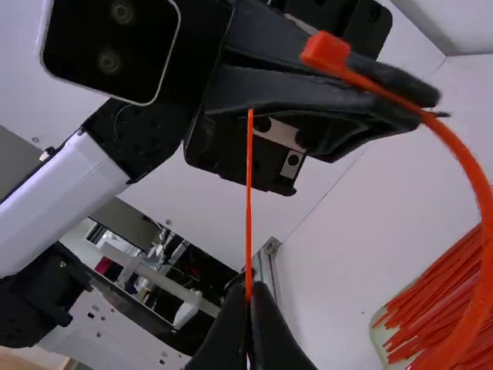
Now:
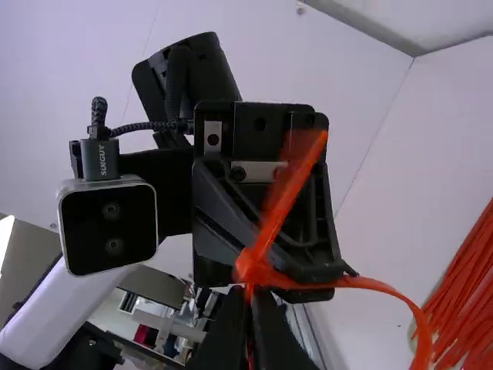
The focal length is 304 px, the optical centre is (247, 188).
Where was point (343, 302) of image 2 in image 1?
[312, 280]
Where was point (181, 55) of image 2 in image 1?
moved
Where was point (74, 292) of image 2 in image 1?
[55, 210]
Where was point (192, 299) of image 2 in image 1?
[160, 245]
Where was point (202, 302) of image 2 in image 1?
[170, 250]
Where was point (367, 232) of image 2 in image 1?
[353, 219]
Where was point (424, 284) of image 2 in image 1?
[398, 280]
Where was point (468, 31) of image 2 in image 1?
out of view
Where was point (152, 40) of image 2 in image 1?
out of view
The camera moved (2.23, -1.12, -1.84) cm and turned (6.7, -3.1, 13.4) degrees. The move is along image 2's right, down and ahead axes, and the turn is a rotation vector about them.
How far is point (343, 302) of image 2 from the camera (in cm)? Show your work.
Match in image 1: (312, 280)
Lens distortion: small
Corrected for the turn = (312, 280) rotated by (-6.7, 3.1, -13.4) degrees = (357, 301)
Parallax in x = 357 - 343 = 14 px
Pixels from centre = 357 - 247 = 110 px
Depth = (focal length × move right - pixels from centre × move ahead) / parallax = (304 × 2.23 - 110 × (-1.84)) / 14 = (677.92 - (-202.4)) / 14 = 880.32 / 14 = 62.9 cm
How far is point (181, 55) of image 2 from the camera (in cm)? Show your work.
Match in image 1: it moved, so can't triangulate
Depth ≈ 19.9 cm
